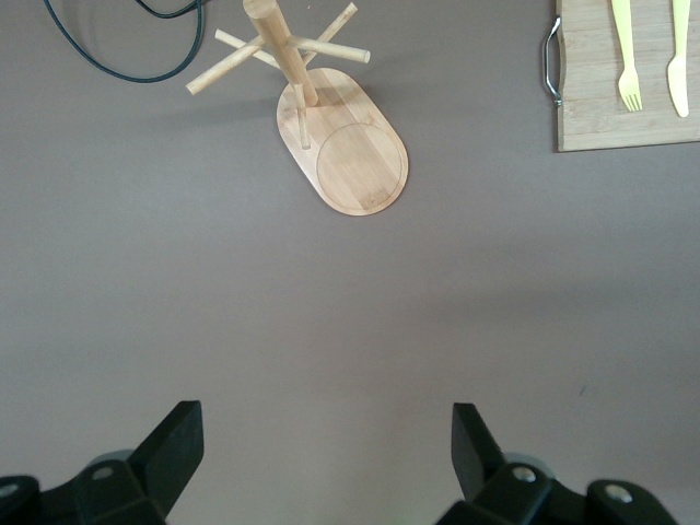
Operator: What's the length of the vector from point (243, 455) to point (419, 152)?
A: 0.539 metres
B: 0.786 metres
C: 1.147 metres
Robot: A
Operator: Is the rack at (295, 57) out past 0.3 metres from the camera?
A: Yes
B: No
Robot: A
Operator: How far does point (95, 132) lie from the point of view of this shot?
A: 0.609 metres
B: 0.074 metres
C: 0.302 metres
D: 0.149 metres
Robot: A
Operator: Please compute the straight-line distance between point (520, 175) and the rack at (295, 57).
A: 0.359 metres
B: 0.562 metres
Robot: A
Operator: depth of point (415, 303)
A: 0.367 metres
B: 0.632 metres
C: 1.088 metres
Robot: B
